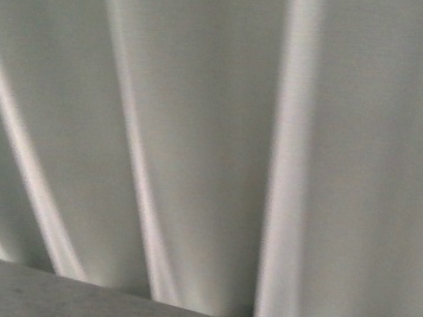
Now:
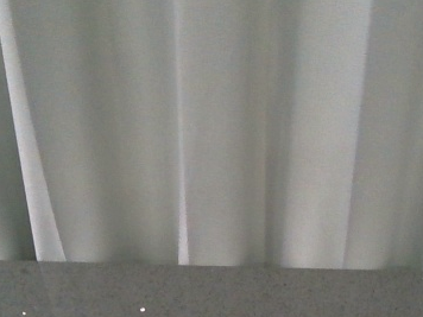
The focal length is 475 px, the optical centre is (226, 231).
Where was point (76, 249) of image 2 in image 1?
out of view
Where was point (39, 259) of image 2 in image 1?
out of view
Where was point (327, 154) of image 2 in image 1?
out of view
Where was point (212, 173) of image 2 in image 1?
out of view
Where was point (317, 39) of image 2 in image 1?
out of view
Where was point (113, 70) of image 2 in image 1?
out of view
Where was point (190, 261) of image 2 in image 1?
out of view
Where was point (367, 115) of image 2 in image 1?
out of view
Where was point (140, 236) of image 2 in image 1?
out of view
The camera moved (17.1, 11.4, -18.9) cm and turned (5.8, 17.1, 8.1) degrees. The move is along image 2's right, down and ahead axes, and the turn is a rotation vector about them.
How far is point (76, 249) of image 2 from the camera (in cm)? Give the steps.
In image 1: out of view, so can't triangulate
Depth by eye ≈ 65.2 cm
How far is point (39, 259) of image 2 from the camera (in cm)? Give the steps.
In image 1: out of view, so can't triangulate
Depth by eye ≈ 66.4 cm
